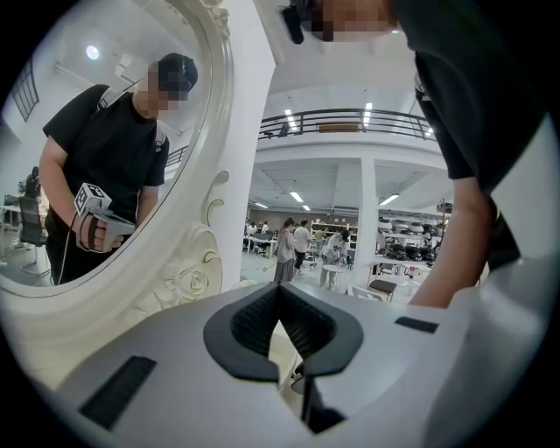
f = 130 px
Need to know the nearer one: point <388, 185> or point <332, 116>.
point <332, 116>

Depth of point <279, 172> from the viewer in metres? A rough figure will do. Leave out the unit.
3.1

Which of the two, point <339, 175> or point <358, 136>, is further from the camera?
point <339, 175>

Does point <263, 146> fall at a range of less than 1.1 metres from the camera?
no

what is distance of point <298, 203> to the camera
Give it in metres. A rough figure will do. Leave out the unit.
4.6

Let me check the distance from point <332, 116> to point <339, 175>. Give it in metres. A rough figure will do. Leave out the unit.
1.3

